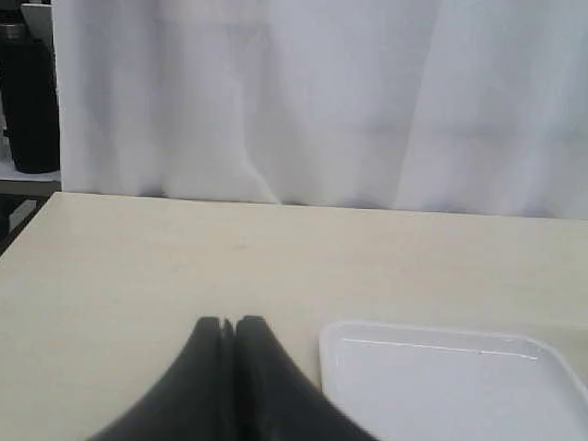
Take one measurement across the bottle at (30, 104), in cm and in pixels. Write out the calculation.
Physical span ≈ 22.5 cm
Endpoints: (18, 23), (41, 173)
Span in pixels = √((41 − 18)² + (173 − 23)²) = 152 px
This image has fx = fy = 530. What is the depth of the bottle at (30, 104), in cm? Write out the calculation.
Depth = focal length × physical span ÷ span in pixels = 530 × 22.5 ÷ 152 = 78.5 cm
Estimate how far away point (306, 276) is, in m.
0.546
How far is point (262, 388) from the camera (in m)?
0.085
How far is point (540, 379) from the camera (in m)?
0.419
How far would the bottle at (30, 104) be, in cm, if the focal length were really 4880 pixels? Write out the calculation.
Depth = focal length × physical span ÷ span in pixels = 4880 × 22.5 ÷ 152 = 722.4 cm
